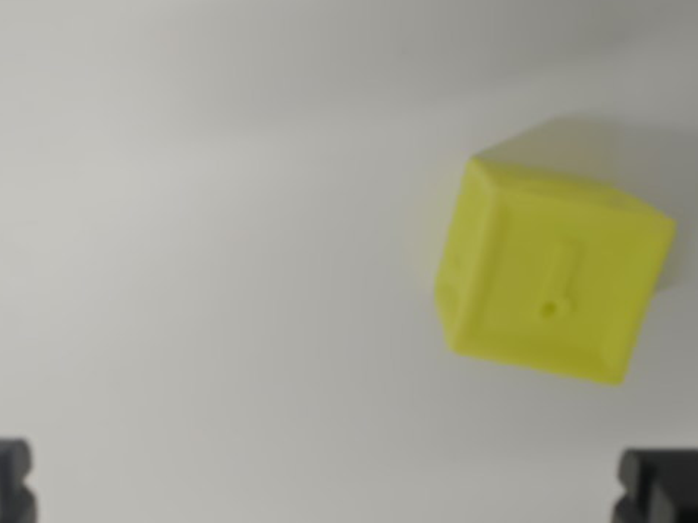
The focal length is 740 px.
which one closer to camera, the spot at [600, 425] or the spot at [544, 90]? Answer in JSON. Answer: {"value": "spot at [544, 90]"}
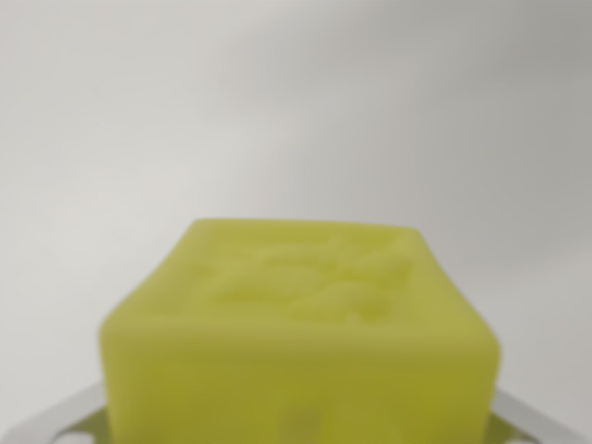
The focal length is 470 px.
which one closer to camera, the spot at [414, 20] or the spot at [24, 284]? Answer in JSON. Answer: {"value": "spot at [414, 20]"}
